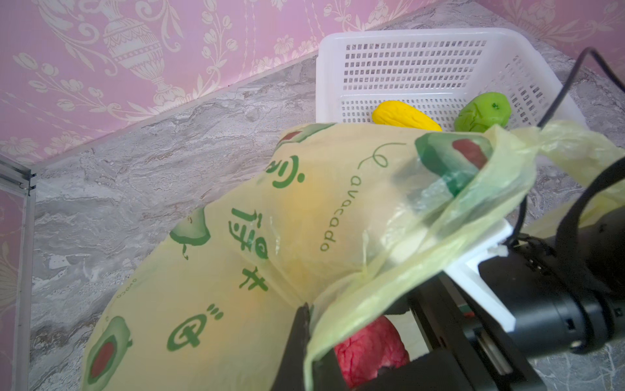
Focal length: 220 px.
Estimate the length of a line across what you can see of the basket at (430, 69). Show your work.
Actual size ~ 34.9 cm
Edge pixels: (316, 82), (556, 77)
Size in the image = sqrt((556 - 316)**2 + (82 - 77)**2) = 240 px
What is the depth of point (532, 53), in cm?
34.9
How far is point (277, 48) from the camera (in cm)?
51.2
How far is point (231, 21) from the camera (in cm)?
43.0
